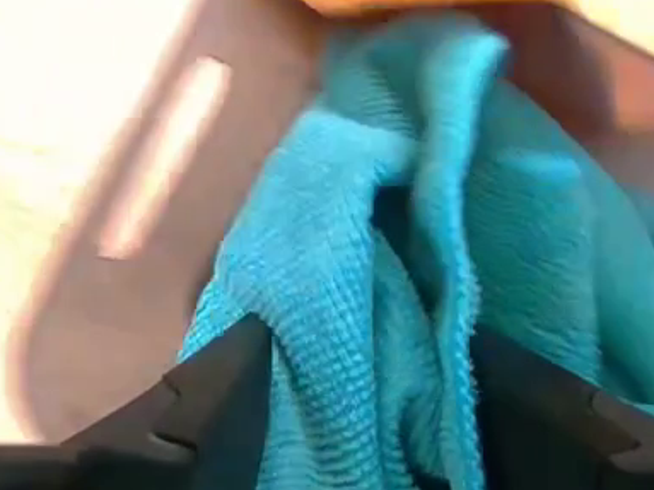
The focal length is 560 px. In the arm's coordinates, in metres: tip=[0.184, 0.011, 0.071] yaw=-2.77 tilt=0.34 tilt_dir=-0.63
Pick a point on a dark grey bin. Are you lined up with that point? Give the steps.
Dark grey bin: pixel (128, 251)
Going straight down, the gripper lands at: (360, 330)
Error right in the picture ≈ -0.095 m
Error up in the picture ≈ 0.005 m
Picture right, in the arm's axes = (cos(yaw), sin(yaw)) = (cos(-2.77), sin(-2.77)) = (-0.932, -0.363)
Picture up, in the arm's axes = (-sin(yaw), cos(yaw)) = (0.363, -0.932)
Move = error right * picture right + error up * picture up = -0.095 * (-0.932, -0.363) + 0.005 * (0.363, -0.932) = (0.090, 0.030) m
Target = tip + move = (0.184, 0.011) + (0.090, 0.030) = (0.274, 0.041) m
Length of the move = sqrt(0.090^2 + 0.030^2) = 0.095 m
Lined up (within 0.02 m)? 0.095 >= 0.02, so no
